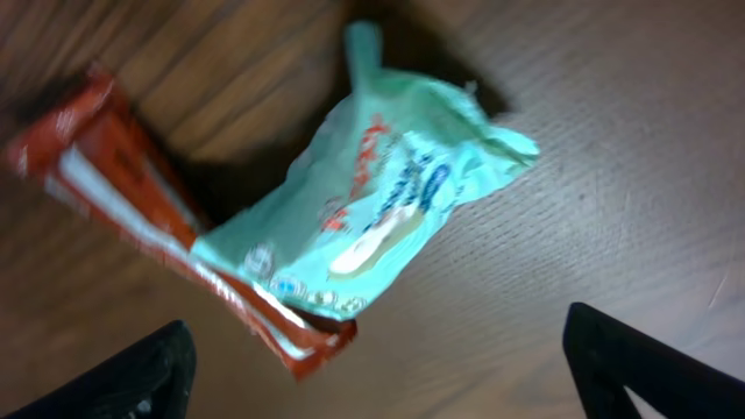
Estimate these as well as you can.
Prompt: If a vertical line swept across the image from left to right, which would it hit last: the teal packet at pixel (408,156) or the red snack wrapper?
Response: the teal packet

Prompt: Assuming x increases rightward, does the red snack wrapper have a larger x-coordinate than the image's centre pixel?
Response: no

